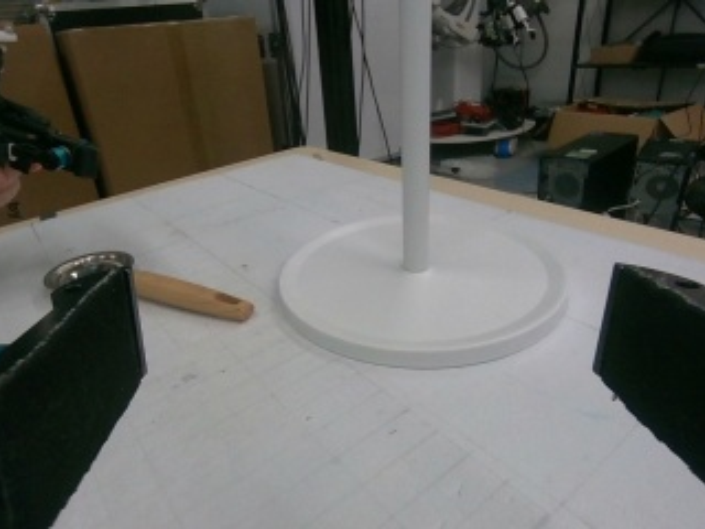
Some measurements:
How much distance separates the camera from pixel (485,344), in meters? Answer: 0.28 meters
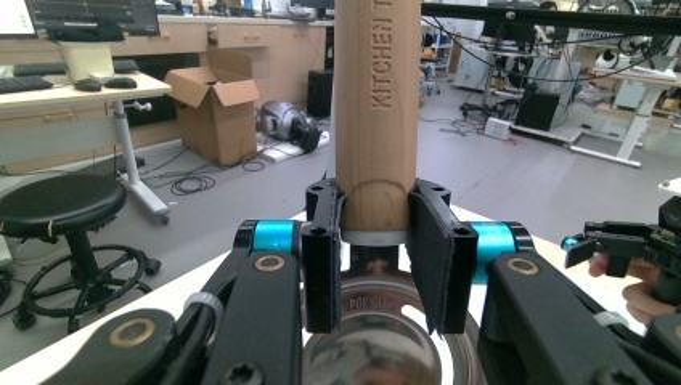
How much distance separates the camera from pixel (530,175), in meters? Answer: 2.41 meters
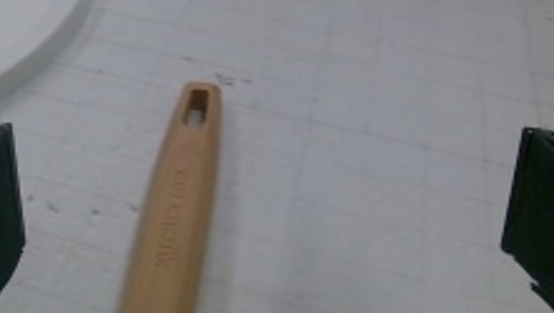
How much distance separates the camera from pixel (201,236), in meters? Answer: 0.18 meters
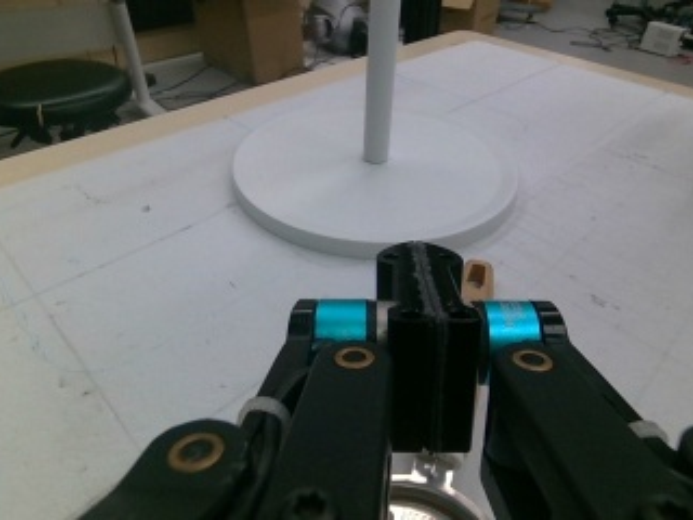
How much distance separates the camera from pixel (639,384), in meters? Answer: 0.21 meters
